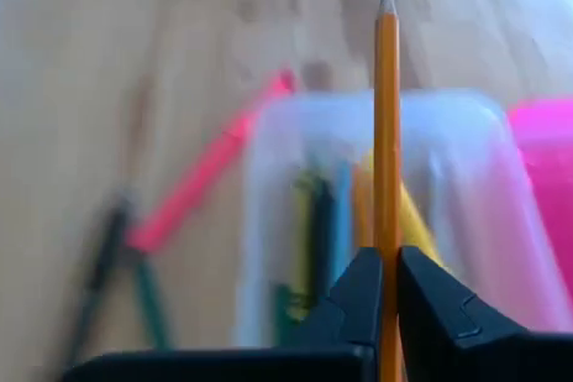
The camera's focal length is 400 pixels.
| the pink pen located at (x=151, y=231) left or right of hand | left |
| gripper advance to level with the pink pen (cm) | 8.4 |
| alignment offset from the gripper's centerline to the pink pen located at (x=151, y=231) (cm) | 10.8 left; 3.1 down |
